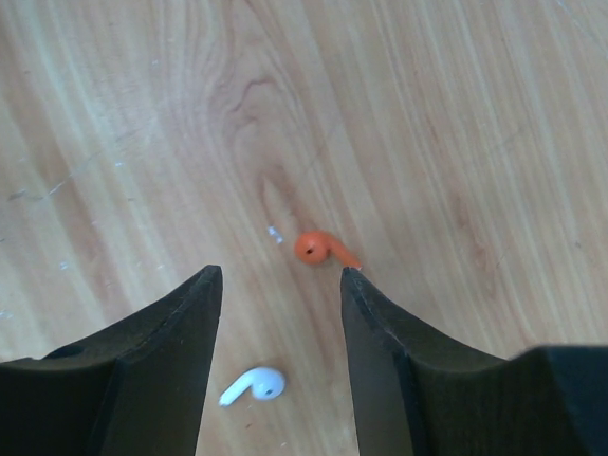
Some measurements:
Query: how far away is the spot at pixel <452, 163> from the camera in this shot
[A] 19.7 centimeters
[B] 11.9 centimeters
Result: A
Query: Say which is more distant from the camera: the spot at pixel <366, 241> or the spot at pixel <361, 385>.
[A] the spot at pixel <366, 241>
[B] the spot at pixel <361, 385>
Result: A
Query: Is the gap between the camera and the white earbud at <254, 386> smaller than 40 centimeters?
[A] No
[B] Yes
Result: B
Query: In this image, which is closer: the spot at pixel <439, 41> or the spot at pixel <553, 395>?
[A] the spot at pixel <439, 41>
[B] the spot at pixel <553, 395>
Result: B
